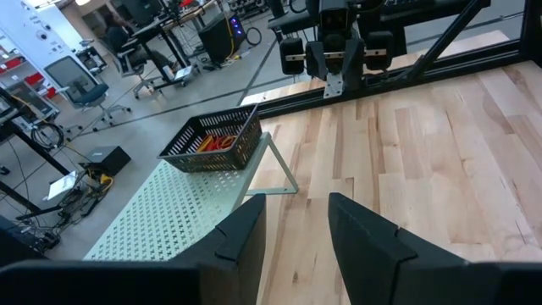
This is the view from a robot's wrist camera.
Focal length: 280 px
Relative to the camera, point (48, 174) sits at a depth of 12.5 feet.
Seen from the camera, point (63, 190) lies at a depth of 10.4 feet.
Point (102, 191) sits 9.8 feet from the camera.
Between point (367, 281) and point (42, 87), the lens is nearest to point (367, 281).
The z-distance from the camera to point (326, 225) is 1.5 feet.
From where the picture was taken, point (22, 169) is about 14.2 feet away.
